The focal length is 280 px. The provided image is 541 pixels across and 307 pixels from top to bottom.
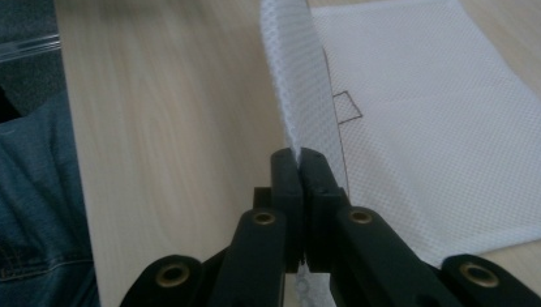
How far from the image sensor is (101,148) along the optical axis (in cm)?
22.9

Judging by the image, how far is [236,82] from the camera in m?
0.266

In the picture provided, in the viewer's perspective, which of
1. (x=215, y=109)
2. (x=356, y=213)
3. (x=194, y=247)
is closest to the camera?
(x=356, y=213)

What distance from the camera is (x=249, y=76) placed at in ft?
0.887

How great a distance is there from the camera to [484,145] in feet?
0.818

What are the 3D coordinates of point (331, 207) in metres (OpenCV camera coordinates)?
(0.017, 0.015, 0.077)

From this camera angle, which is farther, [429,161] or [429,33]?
[429,33]

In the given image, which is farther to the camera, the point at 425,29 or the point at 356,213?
the point at 425,29

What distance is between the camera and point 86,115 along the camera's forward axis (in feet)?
0.796

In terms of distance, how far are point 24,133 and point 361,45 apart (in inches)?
14.02

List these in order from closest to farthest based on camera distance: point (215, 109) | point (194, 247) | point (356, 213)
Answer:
point (356, 213), point (194, 247), point (215, 109)

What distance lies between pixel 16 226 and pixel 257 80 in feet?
0.802

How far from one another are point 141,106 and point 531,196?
336 mm

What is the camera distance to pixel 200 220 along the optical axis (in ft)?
0.688

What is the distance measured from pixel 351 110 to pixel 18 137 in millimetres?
326

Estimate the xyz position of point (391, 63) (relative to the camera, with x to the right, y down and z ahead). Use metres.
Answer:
(0.122, -0.091, 0.285)

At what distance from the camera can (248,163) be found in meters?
0.233

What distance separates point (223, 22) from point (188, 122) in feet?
0.408

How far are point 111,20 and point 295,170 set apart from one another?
0.298m

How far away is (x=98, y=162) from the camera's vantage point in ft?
0.732

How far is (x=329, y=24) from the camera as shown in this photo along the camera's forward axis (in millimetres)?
302

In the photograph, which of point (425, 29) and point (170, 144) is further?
point (425, 29)

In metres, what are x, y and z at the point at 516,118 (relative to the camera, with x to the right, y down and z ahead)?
(0.229, -0.033, 0.262)
